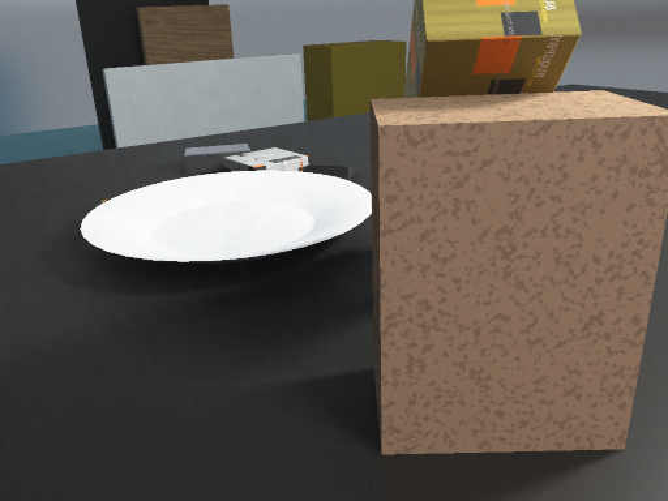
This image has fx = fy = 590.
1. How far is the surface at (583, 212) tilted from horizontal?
90°
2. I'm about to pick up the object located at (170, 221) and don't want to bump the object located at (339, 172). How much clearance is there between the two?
4.5 centimeters
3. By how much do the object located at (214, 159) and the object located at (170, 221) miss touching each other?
8.5 centimeters
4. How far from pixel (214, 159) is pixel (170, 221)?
17.0 centimeters
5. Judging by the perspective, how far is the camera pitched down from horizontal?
22°
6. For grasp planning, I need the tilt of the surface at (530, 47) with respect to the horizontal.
46°
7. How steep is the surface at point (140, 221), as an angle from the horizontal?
20°
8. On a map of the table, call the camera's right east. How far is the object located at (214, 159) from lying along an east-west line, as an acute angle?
11°
